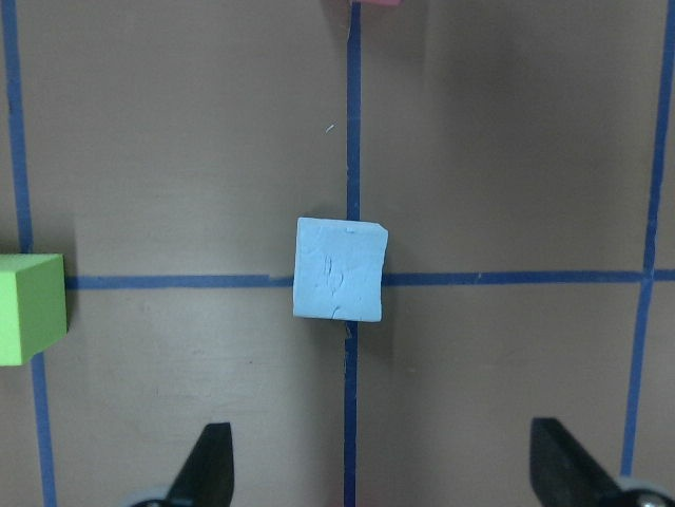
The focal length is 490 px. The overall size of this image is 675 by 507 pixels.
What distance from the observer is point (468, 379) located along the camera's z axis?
0.40 m

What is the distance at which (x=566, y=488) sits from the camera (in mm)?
121

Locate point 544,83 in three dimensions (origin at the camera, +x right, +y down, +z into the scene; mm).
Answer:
(154, -129, 368)

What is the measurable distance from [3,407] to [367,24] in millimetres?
399

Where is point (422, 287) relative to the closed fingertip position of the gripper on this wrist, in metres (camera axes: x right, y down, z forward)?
(0.052, -0.032, 0.225)

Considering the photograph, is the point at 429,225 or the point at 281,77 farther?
the point at 429,225

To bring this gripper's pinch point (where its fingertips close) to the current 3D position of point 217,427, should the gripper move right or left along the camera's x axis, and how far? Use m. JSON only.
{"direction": "left", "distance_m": 0.048}

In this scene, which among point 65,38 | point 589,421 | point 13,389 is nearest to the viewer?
point 65,38

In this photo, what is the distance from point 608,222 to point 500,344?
0.423 feet

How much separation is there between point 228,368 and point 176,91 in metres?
0.21

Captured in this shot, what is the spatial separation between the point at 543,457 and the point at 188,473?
0.310ft

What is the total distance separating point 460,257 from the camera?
384 mm

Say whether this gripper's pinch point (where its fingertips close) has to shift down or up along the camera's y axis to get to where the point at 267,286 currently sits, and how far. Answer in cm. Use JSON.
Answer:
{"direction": "up", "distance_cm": 3.3}

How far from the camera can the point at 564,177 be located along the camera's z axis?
1.246ft

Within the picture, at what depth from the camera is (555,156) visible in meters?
0.38

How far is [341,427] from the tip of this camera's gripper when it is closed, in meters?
0.25

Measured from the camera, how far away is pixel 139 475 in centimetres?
39.3

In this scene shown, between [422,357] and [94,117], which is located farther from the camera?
[422,357]

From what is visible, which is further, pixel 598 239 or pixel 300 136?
pixel 598 239

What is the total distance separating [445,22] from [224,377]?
0.32 m

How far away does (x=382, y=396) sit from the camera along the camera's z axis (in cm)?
39.7

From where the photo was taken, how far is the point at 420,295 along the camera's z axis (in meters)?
0.39

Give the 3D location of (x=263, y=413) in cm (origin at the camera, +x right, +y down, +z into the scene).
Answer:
(-6.2, 12.6, 39.2)

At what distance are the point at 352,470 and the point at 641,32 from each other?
0.41 meters

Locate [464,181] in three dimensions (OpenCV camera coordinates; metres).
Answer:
(0.095, -0.057, 0.375)

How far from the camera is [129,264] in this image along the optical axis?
367mm

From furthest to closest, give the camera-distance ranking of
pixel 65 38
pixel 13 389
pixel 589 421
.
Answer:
1. pixel 589 421
2. pixel 13 389
3. pixel 65 38
